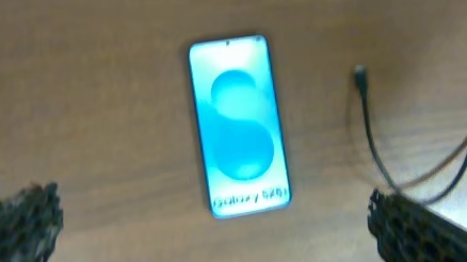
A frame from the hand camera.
[request] What's the minimum gripper opening that fits around the phone?
[reply] ~0.076 m
[request] how big is the phone lengthwise
[reply] ~0.160 m
